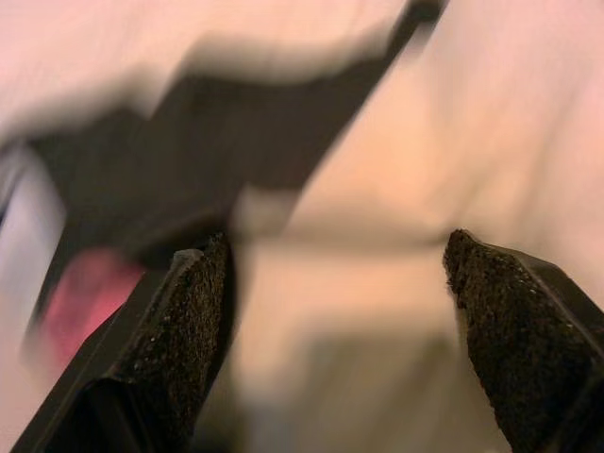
Question: From this vantage point, how far off is the spot at pixel (122, 50)? Tell me briefly.
Answer: Roughly 13.3cm.

Question: distance from camera to the spot at pixel (538, 207)? Tell me briefly.
Answer: Estimated at 9.4cm.

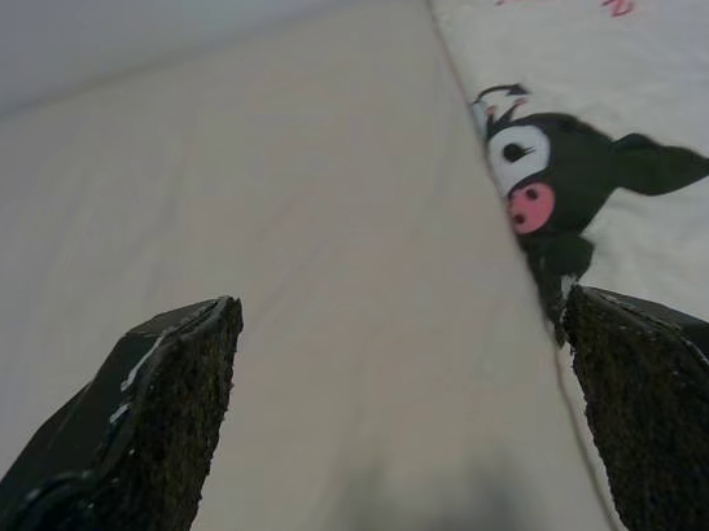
Question: From this vantage point, how far off is the spot at pixel (528, 198)? Tell me briefly.
Answer: Roughly 39.3cm.

Question: distance from camera to the spot at pixel (358, 232)? Tell me briefly.
Answer: Estimated at 45.8cm.

